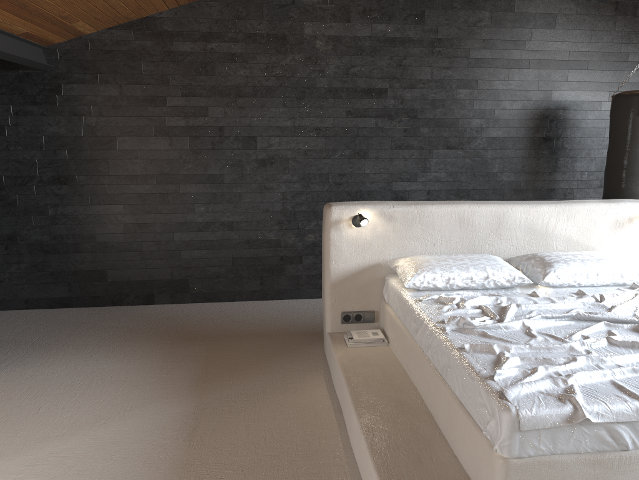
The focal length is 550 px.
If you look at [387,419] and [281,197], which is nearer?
[387,419]

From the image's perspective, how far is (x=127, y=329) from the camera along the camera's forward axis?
15.0 feet

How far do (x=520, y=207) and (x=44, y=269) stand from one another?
13.4 ft

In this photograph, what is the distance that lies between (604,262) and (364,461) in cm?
217

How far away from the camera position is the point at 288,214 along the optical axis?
5217 millimetres

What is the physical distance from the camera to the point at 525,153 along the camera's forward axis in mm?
5424

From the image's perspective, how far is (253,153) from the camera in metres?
5.06

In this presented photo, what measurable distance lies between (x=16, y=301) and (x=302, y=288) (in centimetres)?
262

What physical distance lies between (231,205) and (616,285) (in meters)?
3.20

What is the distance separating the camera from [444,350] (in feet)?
8.74

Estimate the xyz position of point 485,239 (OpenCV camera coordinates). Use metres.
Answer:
(1.19, 0.00, 3.95)

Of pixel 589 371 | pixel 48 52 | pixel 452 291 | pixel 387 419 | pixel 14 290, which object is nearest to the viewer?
pixel 589 371

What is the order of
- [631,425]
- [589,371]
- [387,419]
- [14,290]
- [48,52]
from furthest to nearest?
[14,290]
[48,52]
[387,419]
[589,371]
[631,425]

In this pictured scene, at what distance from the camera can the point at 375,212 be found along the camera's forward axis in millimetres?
3833

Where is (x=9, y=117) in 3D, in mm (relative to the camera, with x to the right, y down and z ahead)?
(-2643, -1036, 4720)

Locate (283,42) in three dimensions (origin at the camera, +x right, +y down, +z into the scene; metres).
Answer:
(-0.32, -1.74, 4.91)

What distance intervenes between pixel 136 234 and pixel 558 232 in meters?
3.56

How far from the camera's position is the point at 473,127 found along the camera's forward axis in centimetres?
530

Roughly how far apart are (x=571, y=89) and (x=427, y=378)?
3.79m

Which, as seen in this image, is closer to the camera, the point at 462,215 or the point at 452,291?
the point at 452,291

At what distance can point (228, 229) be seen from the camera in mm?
5168

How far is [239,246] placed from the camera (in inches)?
205

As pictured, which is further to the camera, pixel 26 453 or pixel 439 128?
pixel 439 128
